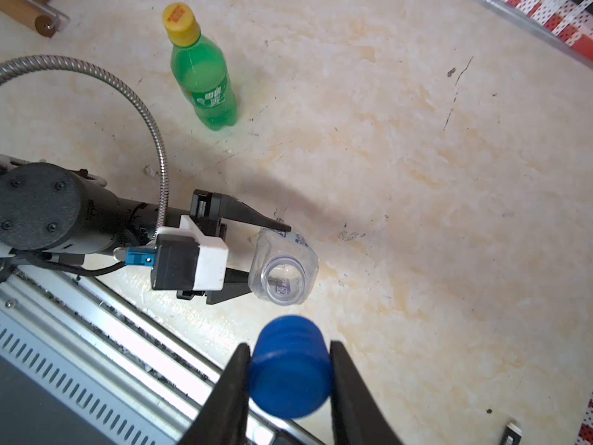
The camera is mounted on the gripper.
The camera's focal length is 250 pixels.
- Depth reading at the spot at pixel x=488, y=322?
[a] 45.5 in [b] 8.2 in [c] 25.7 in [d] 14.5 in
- [d]
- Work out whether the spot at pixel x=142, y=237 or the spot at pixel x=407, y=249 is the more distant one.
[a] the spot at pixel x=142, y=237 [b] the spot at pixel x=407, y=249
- [b]
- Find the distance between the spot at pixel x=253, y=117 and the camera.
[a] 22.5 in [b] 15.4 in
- [b]
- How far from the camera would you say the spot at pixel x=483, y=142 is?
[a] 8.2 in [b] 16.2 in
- [b]
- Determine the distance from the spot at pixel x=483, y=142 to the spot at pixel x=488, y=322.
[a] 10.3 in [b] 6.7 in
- [a]
